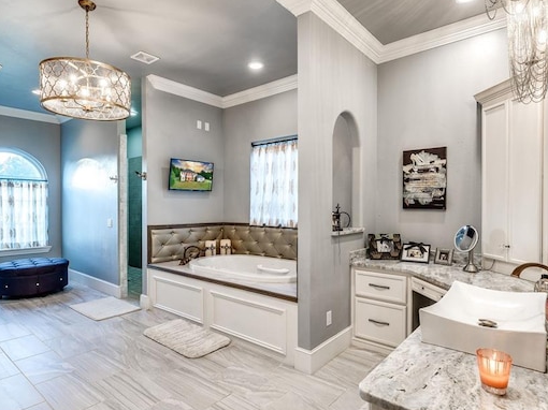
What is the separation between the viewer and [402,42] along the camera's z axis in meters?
3.36

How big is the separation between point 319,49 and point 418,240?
6.63ft

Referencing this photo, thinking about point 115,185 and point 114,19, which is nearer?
point 114,19

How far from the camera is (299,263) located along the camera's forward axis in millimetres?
2740

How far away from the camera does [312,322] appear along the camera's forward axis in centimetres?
270

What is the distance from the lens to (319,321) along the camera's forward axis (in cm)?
278

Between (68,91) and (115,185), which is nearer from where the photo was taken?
(68,91)

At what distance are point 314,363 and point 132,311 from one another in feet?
8.43

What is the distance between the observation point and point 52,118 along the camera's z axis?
606 cm

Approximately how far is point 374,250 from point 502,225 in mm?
1109

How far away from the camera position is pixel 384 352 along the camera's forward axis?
2.99m

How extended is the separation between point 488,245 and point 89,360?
11.5 ft

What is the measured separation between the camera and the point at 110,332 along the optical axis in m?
3.51

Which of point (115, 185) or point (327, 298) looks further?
point (115, 185)

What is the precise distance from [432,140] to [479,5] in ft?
3.64

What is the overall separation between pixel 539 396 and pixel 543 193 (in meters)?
1.86

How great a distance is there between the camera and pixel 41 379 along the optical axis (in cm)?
256

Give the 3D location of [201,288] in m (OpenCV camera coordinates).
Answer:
(-0.80, 0.92, 3.63)

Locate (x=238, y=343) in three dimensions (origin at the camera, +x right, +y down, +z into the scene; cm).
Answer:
(-35, 137, 322)

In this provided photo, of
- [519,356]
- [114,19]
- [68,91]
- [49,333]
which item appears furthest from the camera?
[49,333]

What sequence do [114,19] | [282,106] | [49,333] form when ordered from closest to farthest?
1. [114,19]
2. [49,333]
3. [282,106]

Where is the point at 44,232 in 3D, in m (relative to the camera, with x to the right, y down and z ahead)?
(-4.16, 0.50, 5.97)

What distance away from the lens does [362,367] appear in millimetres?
2774
